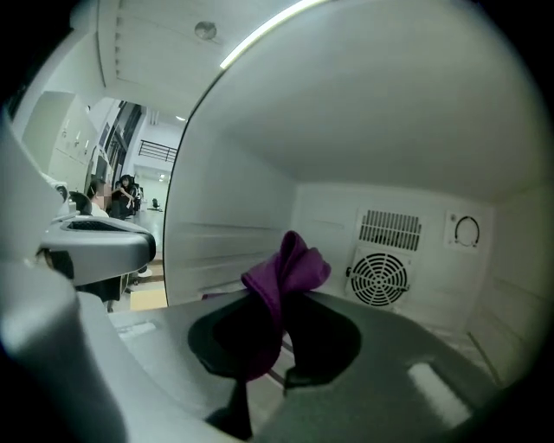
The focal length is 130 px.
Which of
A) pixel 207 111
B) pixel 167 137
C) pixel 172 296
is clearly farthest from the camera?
pixel 167 137

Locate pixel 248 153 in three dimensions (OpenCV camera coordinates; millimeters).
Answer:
(-37, -86, 152)

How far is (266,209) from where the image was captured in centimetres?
20.3

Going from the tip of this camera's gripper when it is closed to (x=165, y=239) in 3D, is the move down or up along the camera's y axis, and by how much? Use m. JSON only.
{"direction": "up", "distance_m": 0.036}

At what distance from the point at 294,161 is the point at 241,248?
140mm

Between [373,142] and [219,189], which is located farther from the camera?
[219,189]

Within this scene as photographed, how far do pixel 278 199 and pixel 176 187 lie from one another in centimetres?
15.0

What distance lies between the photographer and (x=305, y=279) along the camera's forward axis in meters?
0.094

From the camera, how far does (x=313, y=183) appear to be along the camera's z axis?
0.227m

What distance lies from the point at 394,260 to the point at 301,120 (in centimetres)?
20.3

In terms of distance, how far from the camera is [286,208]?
23.9cm

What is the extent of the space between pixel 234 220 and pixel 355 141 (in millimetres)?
158

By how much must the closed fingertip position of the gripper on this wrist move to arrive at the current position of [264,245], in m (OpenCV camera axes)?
(-0.016, -0.014, 0.108)

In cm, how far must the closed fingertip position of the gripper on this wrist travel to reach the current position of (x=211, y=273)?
9.0

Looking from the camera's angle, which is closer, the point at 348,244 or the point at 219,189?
the point at 219,189

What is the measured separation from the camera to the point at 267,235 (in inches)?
8.51

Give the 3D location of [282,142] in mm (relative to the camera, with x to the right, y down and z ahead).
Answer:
(4, -82, 122)

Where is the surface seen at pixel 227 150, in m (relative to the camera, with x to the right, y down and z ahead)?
(-0.059, -0.082, 0.133)

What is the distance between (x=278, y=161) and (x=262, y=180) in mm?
35

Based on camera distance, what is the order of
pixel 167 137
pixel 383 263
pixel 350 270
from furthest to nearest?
pixel 167 137 > pixel 350 270 > pixel 383 263

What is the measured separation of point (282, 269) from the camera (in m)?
0.094

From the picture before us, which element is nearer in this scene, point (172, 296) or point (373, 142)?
point (373, 142)

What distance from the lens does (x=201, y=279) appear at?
13.9 cm

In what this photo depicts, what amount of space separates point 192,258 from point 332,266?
20.6cm

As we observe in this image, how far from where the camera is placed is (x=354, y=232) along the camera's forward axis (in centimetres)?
18.8

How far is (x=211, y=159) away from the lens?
0.408ft

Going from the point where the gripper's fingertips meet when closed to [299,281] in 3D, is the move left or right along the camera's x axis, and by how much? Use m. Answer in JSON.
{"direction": "right", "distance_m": 0.023}
